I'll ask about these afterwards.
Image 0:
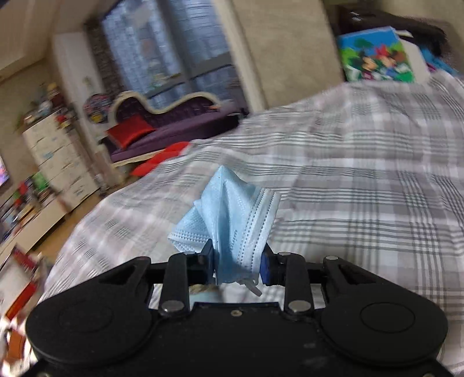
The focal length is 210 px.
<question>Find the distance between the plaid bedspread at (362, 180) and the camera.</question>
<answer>It's about 35.4 centimetres away.</answer>
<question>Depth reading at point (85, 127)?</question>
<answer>Close to 191.4 centimetres.</answer>
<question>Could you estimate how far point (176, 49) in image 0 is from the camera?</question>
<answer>I'd say 174.0 centimetres.</answer>
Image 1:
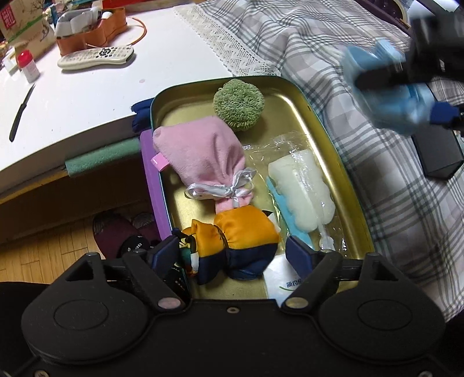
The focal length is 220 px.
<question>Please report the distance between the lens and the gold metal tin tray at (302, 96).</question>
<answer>Approximately 26.3 centimetres.</answer>
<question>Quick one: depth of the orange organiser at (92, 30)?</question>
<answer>The orange organiser at (92, 30) sits about 26.8 centimetres away.</answer>
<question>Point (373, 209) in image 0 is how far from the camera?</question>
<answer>It's roughly 27.8 centimetres from the lens.</answer>
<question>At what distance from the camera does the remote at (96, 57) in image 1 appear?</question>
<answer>27.8 centimetres, roughly.</answer>
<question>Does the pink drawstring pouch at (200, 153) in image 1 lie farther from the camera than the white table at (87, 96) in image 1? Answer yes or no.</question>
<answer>no</answer>
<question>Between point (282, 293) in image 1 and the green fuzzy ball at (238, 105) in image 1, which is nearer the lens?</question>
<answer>Point (282, 293) in image 1 is in front.</answer>
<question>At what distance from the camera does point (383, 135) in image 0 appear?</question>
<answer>About 37.0 centimetres from the camera.</answer>
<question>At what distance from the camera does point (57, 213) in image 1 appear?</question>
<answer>The camera is 42.0 centimetres from point (57, 213) in image 1.</answer>
